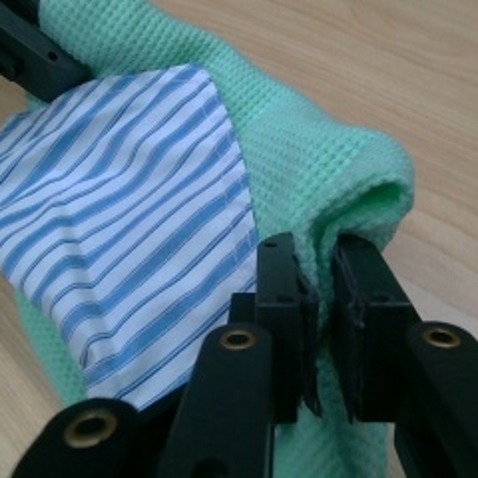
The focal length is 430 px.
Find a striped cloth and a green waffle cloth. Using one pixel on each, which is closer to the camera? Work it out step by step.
Striped cloth: pixel (98, 204), depth ~ 13.9 cm
Green waffle cloth: pixel (331, 174), depth ~ 9.3 cm
Compare the depths: 9.3 < 13.9
Closer to the camera: green waffle cloth
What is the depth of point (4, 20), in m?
0.13
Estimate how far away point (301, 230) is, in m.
0.09
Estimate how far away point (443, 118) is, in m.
0.21
